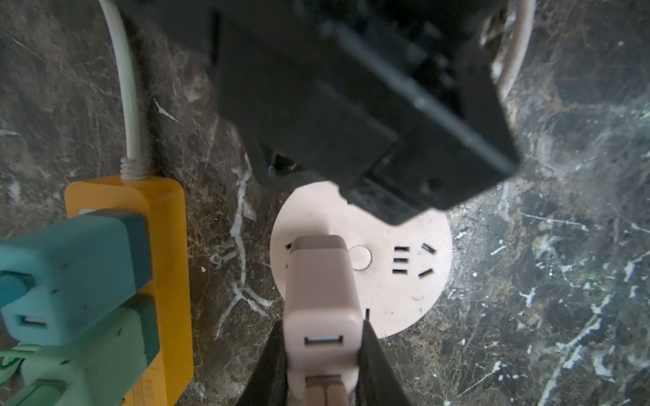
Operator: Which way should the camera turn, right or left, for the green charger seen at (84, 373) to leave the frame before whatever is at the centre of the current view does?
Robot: Right.
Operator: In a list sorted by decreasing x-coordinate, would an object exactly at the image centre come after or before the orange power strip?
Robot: Before.
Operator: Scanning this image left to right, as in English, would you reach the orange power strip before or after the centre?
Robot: Before.
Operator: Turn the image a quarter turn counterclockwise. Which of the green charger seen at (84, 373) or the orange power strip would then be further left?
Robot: The orange power strip.
